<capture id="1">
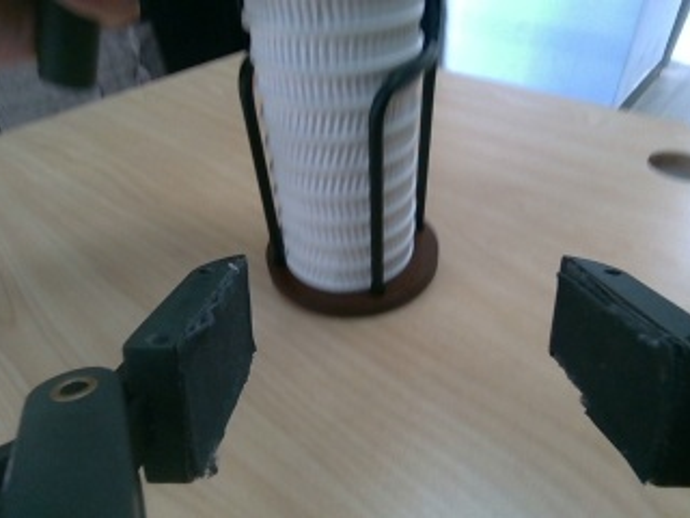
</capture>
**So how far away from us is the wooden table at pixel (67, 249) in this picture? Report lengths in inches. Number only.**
12.8

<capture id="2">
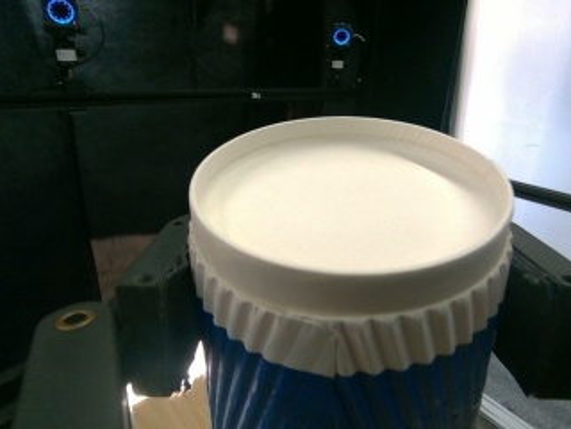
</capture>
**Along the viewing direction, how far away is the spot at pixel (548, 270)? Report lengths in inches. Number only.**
2.8

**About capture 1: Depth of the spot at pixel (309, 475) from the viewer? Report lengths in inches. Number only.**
7.7

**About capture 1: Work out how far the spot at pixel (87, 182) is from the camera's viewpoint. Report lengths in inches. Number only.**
15.6

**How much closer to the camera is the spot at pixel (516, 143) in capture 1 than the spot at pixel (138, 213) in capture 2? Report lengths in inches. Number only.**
34.2

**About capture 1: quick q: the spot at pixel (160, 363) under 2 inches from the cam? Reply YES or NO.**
NO

